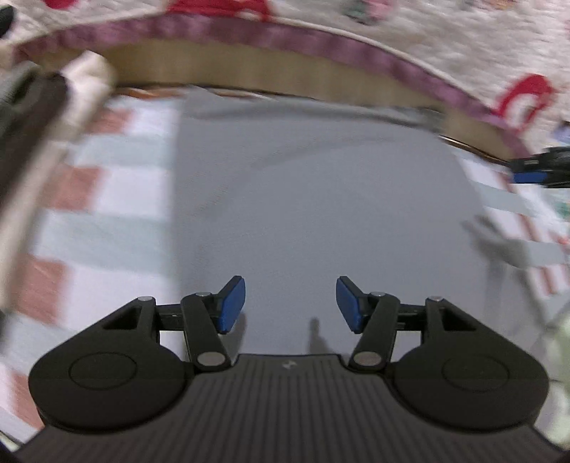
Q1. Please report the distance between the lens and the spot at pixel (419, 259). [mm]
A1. Depth: 296 mm.

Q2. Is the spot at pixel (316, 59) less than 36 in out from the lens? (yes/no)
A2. Yes.

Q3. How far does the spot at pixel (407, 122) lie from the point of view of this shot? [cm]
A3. Roughly 47.4 cm.

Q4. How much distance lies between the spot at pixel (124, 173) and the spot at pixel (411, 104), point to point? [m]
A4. Somewhere around 0.496 m.

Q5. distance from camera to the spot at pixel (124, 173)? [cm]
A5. Close to 27.6 cm.

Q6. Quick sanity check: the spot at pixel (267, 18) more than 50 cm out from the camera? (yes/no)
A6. No.

